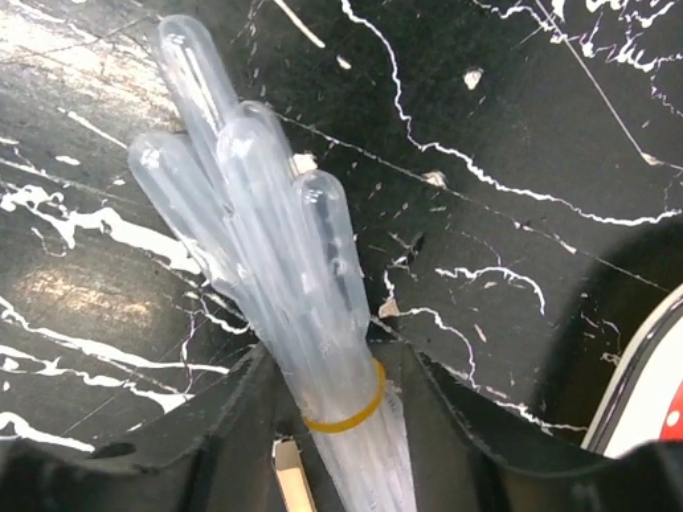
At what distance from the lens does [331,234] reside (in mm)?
134

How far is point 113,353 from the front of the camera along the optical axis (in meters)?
0.144

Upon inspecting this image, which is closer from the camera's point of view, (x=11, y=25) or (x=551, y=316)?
(x=11, y=25)

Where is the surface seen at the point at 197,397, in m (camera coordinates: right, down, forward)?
(-0.028, 0.028, 0.099)

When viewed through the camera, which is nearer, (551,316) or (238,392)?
(238,392)

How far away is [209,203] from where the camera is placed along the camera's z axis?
128 millimetres

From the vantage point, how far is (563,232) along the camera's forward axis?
154 millimetres

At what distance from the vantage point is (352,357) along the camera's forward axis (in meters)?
0.138

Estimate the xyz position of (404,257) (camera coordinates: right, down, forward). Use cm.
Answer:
(1.8, 0.0, 14.8)

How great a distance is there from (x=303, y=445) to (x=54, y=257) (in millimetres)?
92

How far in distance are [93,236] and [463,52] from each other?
10.5 cm

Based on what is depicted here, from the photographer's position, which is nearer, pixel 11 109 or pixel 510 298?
pixel 11 109

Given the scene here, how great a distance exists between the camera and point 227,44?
0.406ft

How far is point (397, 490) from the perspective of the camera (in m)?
0.156

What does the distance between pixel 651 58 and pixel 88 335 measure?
0.560ft

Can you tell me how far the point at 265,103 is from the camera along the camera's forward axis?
0.129 m

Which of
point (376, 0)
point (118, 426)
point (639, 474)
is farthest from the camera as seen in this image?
point (118, 426)

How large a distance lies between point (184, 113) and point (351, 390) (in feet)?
0.270

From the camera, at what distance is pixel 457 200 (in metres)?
0.145

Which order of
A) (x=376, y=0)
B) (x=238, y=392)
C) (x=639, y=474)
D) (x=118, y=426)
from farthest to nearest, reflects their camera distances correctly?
1. (x=118, y=426)
2. (x=376, y=0)
3. (x=238, y=392)
4. (x=639, y=474)

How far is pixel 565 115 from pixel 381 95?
0.052m

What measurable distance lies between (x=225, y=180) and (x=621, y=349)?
14.0 cm

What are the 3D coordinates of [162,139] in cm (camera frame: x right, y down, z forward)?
(-4.3, -2.8, 12.7)
